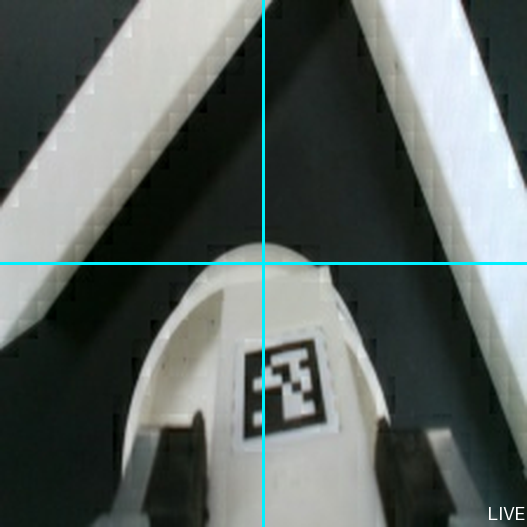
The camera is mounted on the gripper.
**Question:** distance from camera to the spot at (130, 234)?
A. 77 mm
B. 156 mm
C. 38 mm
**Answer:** B

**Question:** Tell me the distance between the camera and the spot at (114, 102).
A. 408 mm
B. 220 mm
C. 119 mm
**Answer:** C

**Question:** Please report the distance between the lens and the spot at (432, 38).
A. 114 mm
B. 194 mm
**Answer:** A

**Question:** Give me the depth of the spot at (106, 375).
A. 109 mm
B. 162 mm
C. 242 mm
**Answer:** B

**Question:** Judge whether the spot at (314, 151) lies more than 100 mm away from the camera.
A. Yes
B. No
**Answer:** A

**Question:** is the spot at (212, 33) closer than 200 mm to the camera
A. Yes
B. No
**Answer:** A

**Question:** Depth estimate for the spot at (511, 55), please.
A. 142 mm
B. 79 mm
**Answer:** A

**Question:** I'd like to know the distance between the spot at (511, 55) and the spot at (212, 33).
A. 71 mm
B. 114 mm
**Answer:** B

